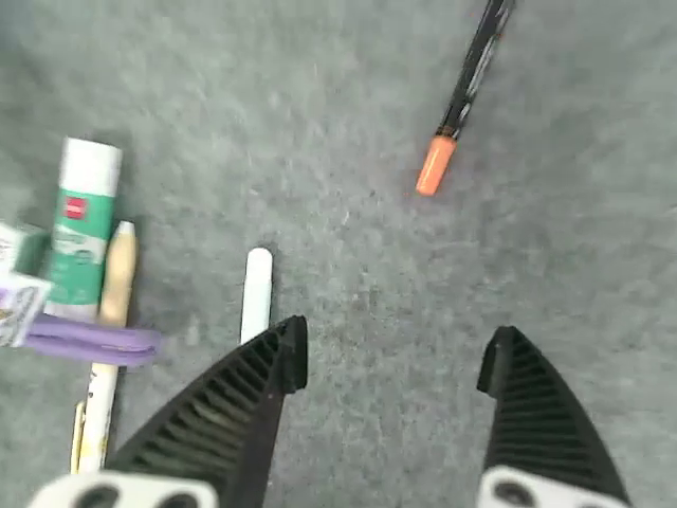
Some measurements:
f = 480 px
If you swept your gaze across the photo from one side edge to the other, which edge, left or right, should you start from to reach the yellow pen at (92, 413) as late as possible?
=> right
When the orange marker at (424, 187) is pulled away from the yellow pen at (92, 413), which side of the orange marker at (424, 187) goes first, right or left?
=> right
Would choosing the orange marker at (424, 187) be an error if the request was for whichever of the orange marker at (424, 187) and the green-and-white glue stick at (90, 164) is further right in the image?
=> no
